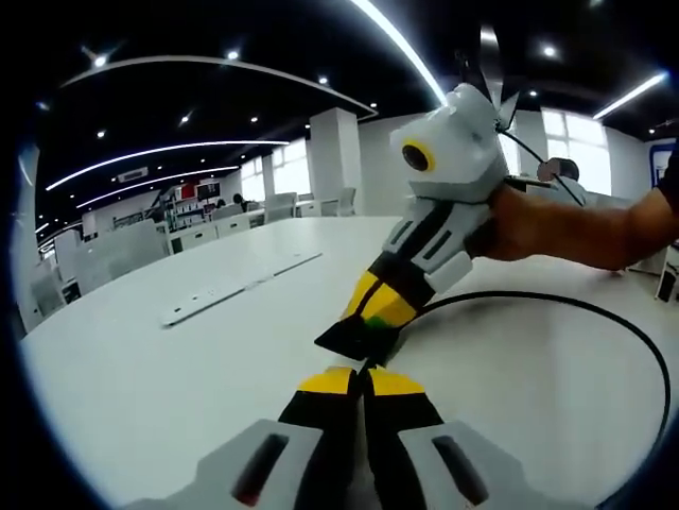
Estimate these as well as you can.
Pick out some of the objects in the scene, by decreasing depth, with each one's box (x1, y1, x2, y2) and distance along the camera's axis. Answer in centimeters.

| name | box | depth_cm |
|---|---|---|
| gray office chair | [212, 204, 243, 221] | 358.5 |
| gray office chair | [337, 187, 356, 217] | 356.7 |
| gray office chair | [264, 192, 297, 224] | 248.3 |
| white desk | [230, 208, 265, 227] | 241.2 |

